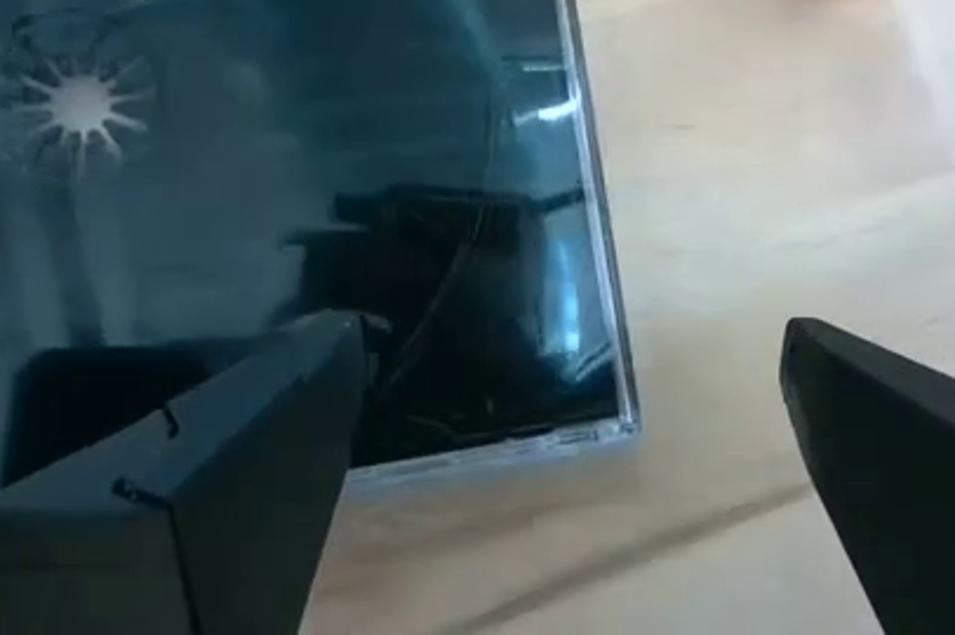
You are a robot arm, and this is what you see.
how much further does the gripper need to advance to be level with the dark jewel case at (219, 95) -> around 0.020 m
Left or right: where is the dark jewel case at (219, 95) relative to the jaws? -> left
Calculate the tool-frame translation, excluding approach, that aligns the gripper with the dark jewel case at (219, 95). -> 0.054 m left, then 0.033 m up
